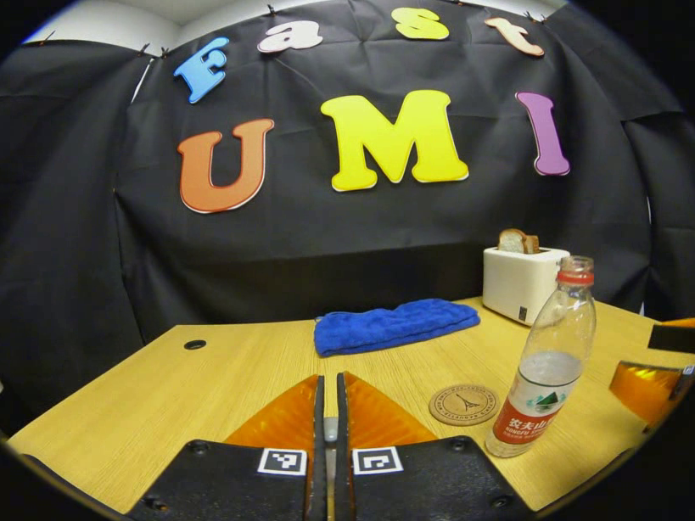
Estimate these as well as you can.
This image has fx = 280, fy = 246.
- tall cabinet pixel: no tall cabinet in this image
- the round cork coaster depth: 0.273 m
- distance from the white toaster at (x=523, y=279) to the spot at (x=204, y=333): 0.727 m
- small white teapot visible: N
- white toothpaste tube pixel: white toothpaste tube not found
